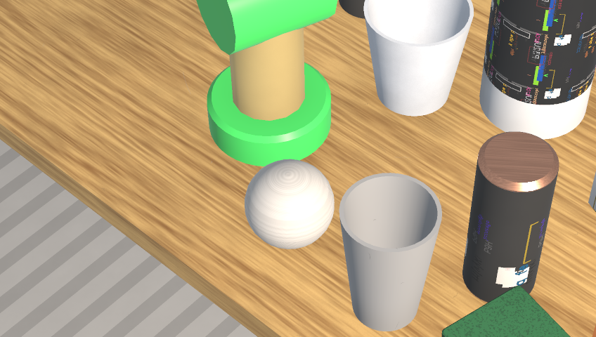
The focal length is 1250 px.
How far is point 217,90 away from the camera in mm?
1006

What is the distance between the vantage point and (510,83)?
3.208 feet

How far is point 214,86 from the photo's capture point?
1009 mm

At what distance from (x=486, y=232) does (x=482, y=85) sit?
209 mm

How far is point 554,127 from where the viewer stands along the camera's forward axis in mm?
1003

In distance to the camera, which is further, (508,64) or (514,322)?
(508,64)

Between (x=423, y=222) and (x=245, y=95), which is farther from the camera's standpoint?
(x=245, y=95)

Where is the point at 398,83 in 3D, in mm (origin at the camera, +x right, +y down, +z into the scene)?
(80, -68, 999)

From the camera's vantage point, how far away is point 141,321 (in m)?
1.798

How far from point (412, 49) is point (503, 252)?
0.620 feet

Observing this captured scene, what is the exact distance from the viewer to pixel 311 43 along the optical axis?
3.583 feet

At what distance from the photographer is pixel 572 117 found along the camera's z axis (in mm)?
1004

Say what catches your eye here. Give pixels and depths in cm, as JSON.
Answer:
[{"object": "ball", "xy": [289, 203], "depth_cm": 89.5}]

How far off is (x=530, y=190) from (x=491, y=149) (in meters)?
0.040

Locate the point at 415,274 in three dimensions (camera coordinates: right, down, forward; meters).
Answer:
(0.078, 0.071, 0.837)

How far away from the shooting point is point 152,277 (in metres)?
1.850

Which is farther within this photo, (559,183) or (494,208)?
(559,183)

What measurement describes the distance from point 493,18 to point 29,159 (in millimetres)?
395
